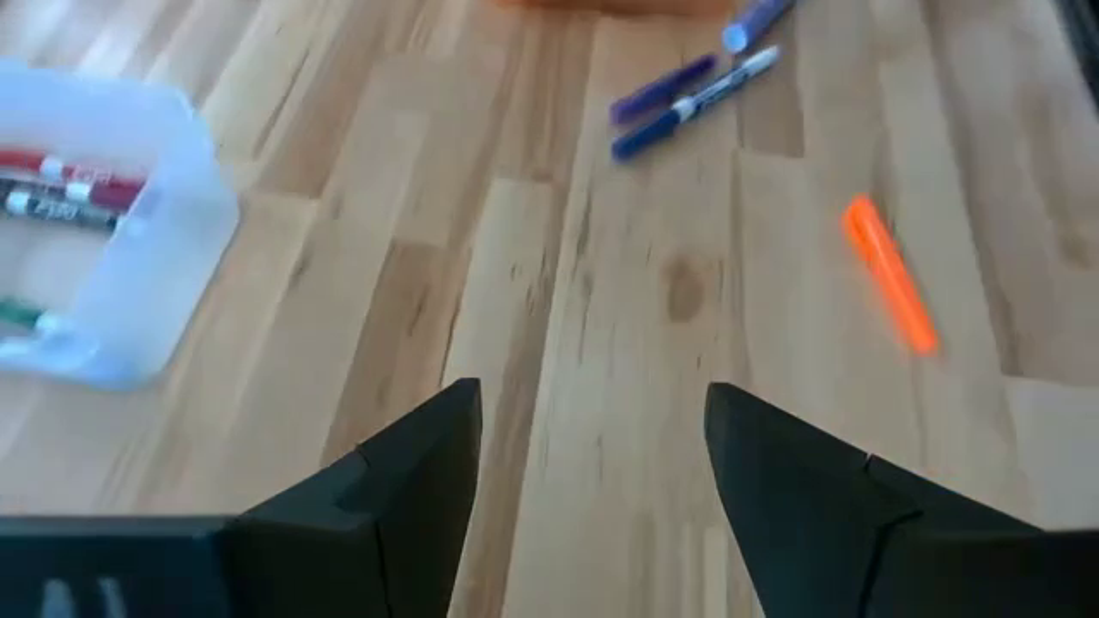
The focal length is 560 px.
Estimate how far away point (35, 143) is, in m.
0.294
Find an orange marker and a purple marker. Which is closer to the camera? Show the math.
Orange marker: at (868, 234), depth ≈ 28.9 cm
Purple marker: at (658, 95), depth ≈ 33.5 cm
Comparison: 28.9 < 33.5
Closer to the camera: orange marker
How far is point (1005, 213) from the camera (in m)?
0.309
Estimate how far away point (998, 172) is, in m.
0.321
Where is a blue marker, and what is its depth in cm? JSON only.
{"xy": [696, 103], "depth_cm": 32.5}
